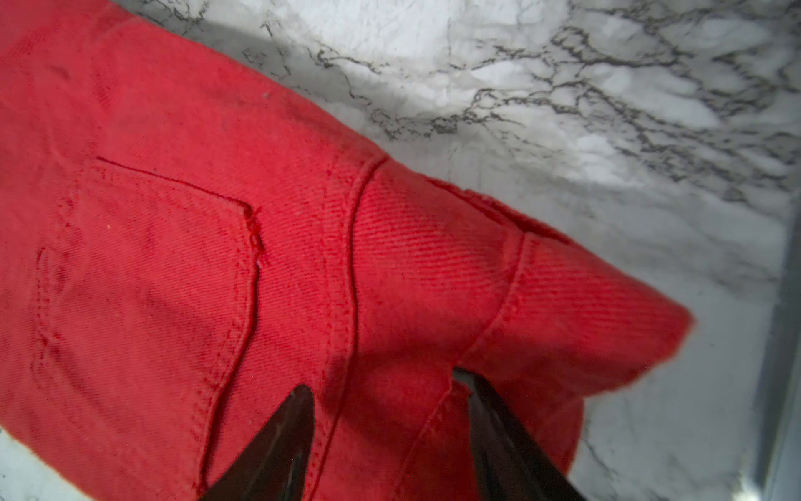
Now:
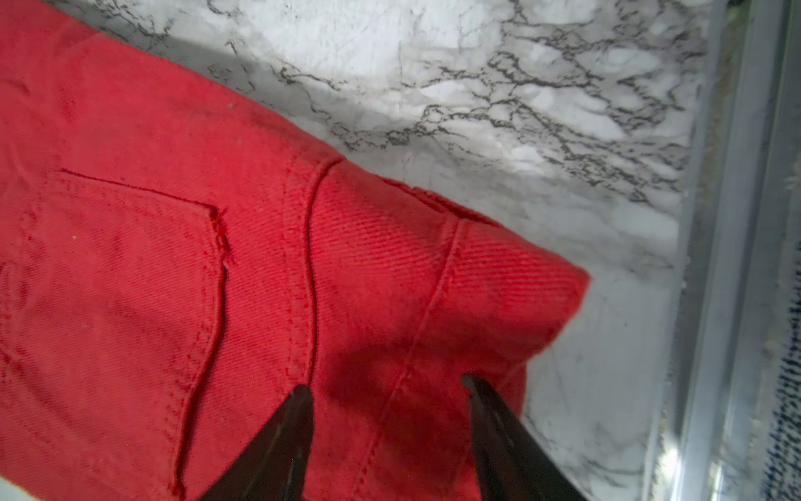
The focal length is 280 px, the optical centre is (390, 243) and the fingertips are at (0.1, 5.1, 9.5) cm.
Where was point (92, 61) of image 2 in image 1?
[126, 45]
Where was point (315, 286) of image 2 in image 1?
[357, 293]
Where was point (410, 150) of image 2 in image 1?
[458, 139]
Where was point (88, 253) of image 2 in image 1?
[122, 243]
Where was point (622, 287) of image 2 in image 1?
[709, 301]
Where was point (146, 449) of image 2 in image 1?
[172, 444]
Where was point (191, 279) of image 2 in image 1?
[223, 276]
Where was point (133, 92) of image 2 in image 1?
[166, 78]
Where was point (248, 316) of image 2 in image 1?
[282, 317]
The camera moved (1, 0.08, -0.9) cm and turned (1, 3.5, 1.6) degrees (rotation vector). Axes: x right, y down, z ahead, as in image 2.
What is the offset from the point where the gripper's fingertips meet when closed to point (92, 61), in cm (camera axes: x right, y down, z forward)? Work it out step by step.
In image 1: (126, 45)
Lens distortion: small
With the camera's turn undone = (126, 45) rotated by (-1, -3.5, -1.6) degrees = (89, 48)
Disparity in y = 48 - 61 = -13 px
Pixels from centre = 48 - 243 = -195 px
Depth = (focal length · move down - pixels from centre · move ahead) / disparity = (280 · 0.08 - (-195) · (-0.9)) / (-13) = (22.4 - 175.5) / (-13) = -153.1 / (-13) = 11.8 cm
Right of the camera ≈ -12.6 cm
Down from the camera ≈ -7.2 cm
Offset = (right, down, depth) - fingertips = (-12.6, -7.2, 11.8) - (0.1, 5.1, 9.5) = (-12.7, -12.3, 2.3) cm
Between the fingers? no
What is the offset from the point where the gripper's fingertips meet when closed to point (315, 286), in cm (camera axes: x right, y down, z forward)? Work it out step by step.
In image 1: (357, 293)
Lens distortion: small
With the camera's turn undone = (357, 293) rotated by (-1, -3.5, -1.6) degrees = (341, 300)
Disparity in x = 341 - 315 = 26 px
Pixels from centre = 341 - 390 = -49 px
Depth = (focal length · move right - pixels from centre · move ahead) / disparity = (280 · 1 - (-49) · (-0.9)) / 26 = (280 - 44.1) / 26 = 235.9 / 26 = 9.1 cm
Right of the camera = (x - centre x) · depth / focal length = (315 - 390) · 9.1 / 280 = -2.4 cm
Down from the camera = (y - centre y) · depth / focal length = (286 - 243) · 9.1 / 280 = 1.4 cm
Offset = (right, down, depth) - fingertips = (-2.4, 1.4, 9.1) - (0.1, 5.1, 9.5) = (-2.5, -3.7, -0.4) cm
Between the fingers? no
